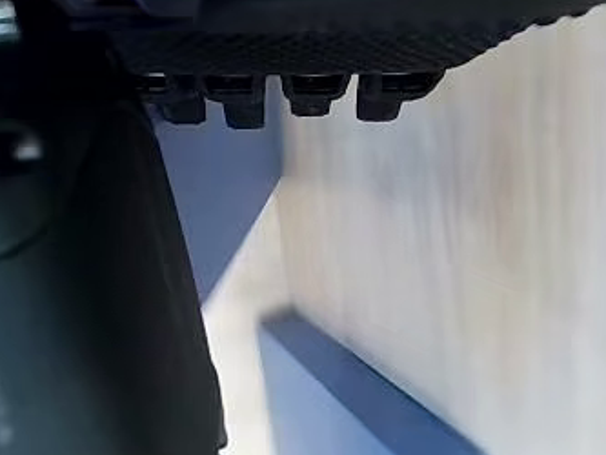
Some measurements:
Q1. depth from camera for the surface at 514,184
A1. It's about 0.196 m away.

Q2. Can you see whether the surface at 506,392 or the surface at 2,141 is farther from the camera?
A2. the surface at 506,392

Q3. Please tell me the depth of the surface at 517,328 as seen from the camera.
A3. Its depth is about 0.213 m.

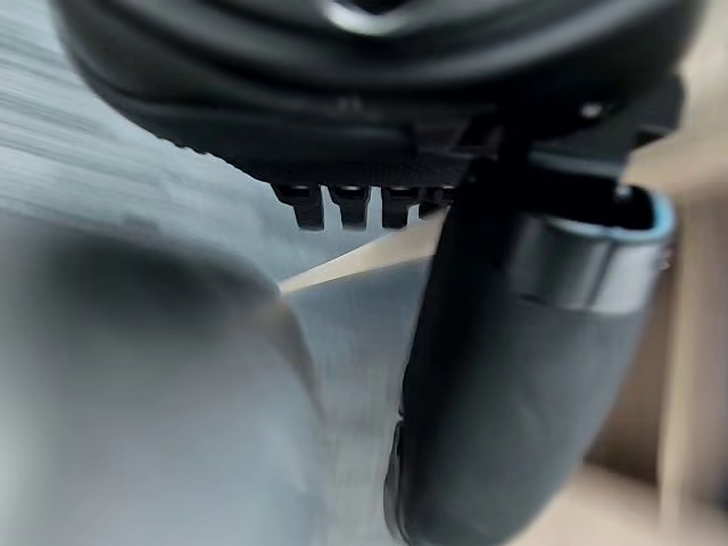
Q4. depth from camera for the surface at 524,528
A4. It's about 0.063 m away.

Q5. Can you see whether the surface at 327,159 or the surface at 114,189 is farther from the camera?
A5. the surface at 114,189

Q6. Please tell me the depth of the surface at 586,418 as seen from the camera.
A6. Its depth is about 0.052 m.

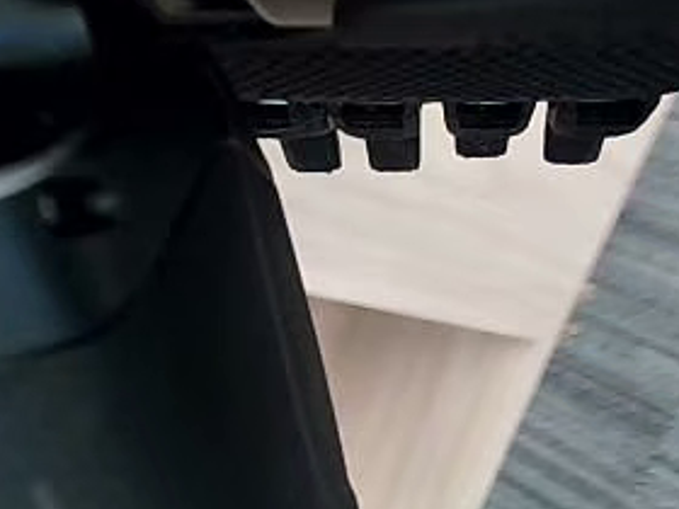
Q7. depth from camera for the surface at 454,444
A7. It's about 0.608 m away.

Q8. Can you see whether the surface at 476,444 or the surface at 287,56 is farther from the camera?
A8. the surface at 476,444

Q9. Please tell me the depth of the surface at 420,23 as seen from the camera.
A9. Its depth is about 0.063 m.

